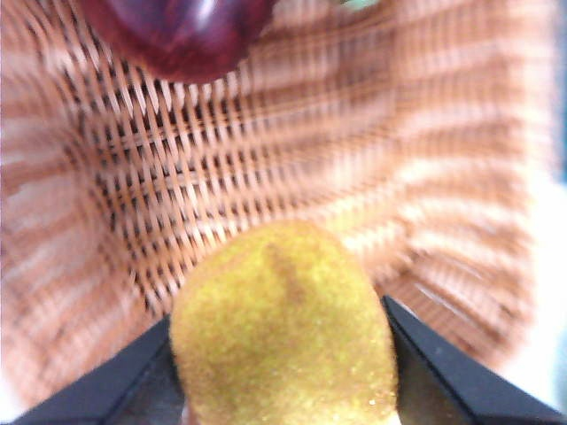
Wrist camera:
What distance separates the spot at column 190, row 191 from the camera? (Unit: mm) Roughly is fine.
=> about 187 millimeters
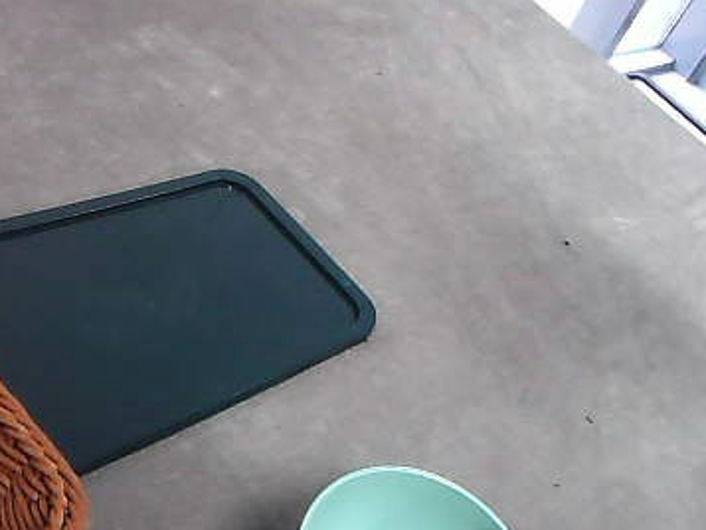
What distance separates the spot at column 317, row 230 from the camera? (Unit: mm) Roughly is fine.
=> about 635 millimeters
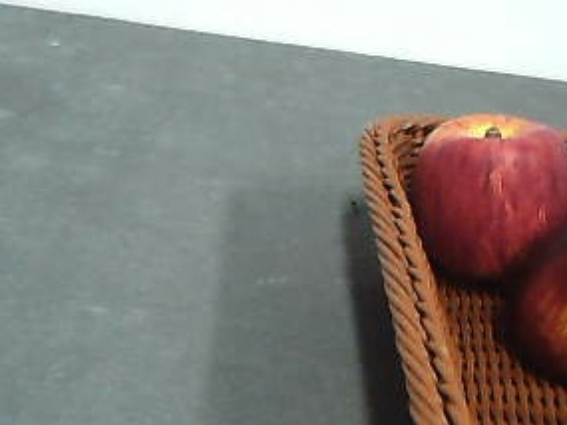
What distance separates the spot at column 199, row 269 from the camera? (Unit: mm) Roughly is fine.
=> about 403 millimeters
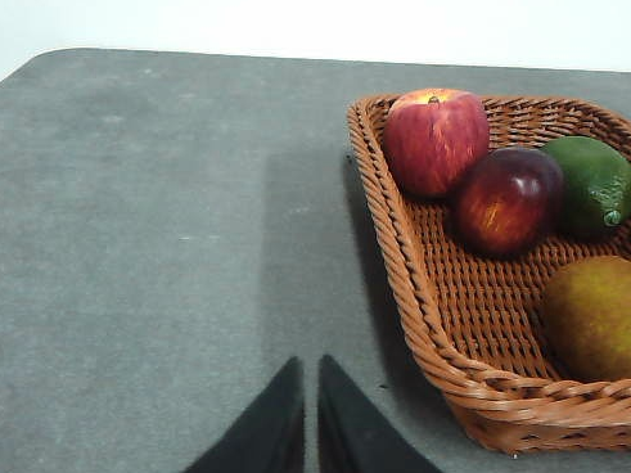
What distance separates the spot at column 63, row 314 from the camera? (Unit: mm) Roughly is fine.
=> about 300 millimeters
